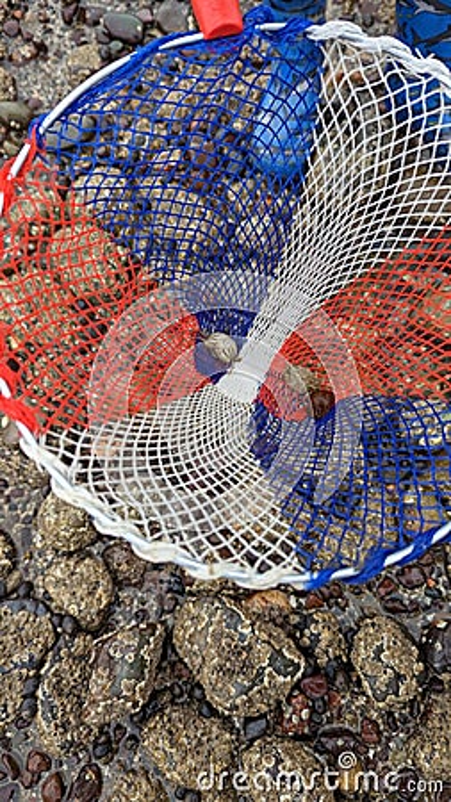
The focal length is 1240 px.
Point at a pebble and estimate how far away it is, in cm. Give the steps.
Position in the image: (237, 656)
Endpoints: (180, 610), (286, 695)
Apparent span = √((286 − 180)² + (695 − 610)²) = 136 px
Physical span ≈ 10.5 cm
Distance from the camera = focal length × physical span / apparent span = 1240 × 10.5 / 136 = 95.7 cm
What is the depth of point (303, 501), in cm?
96.5
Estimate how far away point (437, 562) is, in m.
1.019
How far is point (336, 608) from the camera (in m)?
1.013
